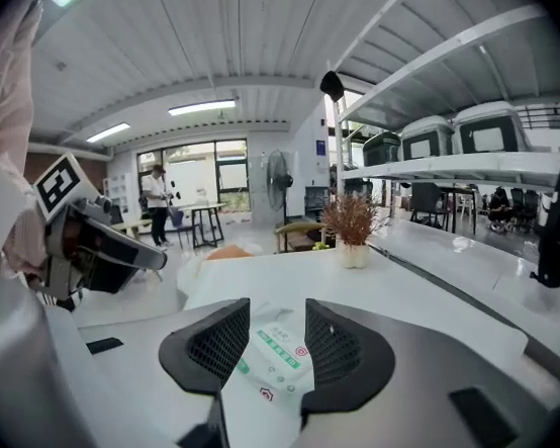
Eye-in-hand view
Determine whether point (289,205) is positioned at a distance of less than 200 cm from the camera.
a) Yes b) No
b

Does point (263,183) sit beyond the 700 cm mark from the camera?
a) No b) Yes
a

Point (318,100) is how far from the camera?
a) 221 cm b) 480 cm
a

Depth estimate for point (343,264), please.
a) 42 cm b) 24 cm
a

